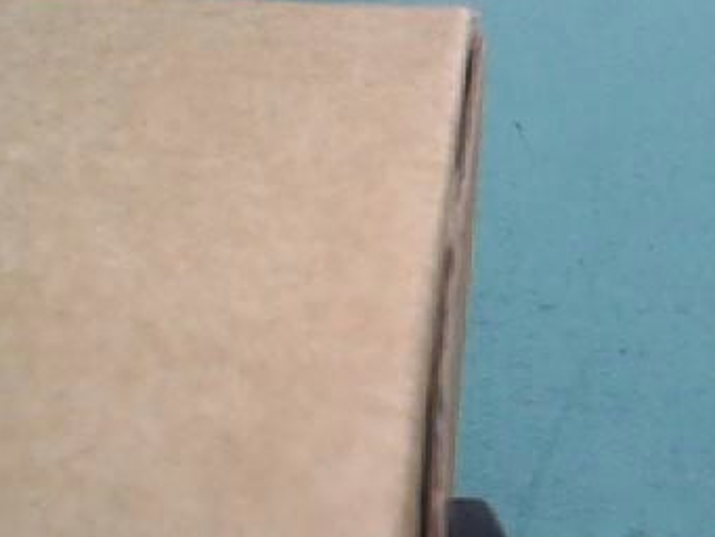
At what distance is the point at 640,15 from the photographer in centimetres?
37.4

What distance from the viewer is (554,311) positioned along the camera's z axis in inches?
12.36

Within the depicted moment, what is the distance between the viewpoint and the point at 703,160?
0.340m

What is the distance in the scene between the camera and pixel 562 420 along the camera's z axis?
0.295 m

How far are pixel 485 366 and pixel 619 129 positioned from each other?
3.97 inches

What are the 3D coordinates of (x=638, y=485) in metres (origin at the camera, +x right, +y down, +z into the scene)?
(0.078, 0.060, 0.284)

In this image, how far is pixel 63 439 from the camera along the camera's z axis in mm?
87

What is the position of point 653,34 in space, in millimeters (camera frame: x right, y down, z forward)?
(105, -83, 369)

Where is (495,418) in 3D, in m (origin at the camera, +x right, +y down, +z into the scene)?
(0.040, 0.043, 0.297)

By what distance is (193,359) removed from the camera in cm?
9.3

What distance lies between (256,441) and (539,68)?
0.982ft

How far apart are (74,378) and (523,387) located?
223mm

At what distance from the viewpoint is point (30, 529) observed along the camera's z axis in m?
0.080

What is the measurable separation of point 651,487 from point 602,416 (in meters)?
0.024

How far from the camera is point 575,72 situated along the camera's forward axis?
1.188 ft

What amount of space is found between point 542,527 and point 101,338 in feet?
0.683

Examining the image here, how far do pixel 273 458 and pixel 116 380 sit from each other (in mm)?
17

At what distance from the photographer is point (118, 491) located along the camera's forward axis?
0.082 metres
